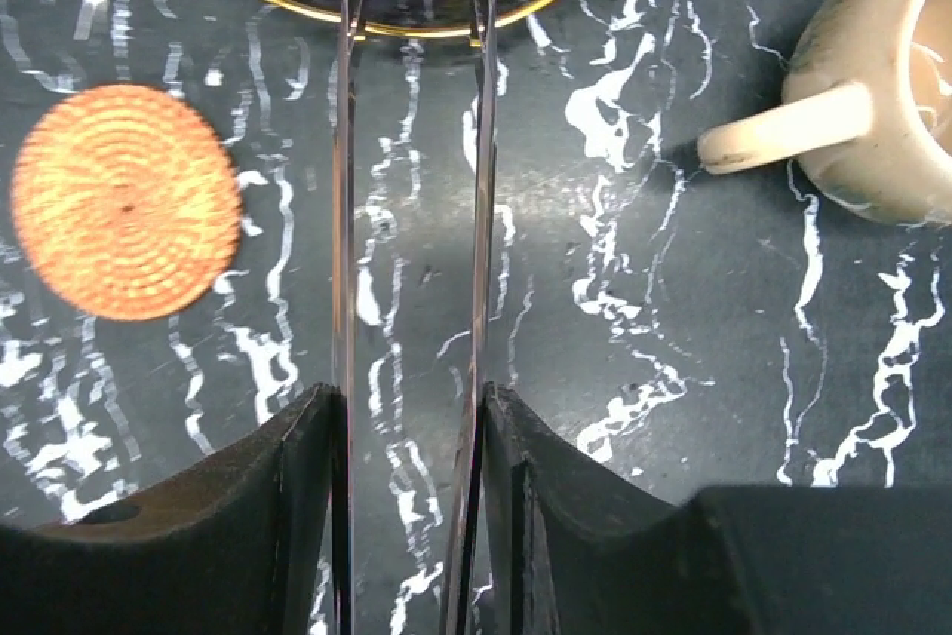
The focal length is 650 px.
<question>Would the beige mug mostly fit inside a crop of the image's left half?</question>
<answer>No</answer>
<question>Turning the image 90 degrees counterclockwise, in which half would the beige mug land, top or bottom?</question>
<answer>Top</answer>
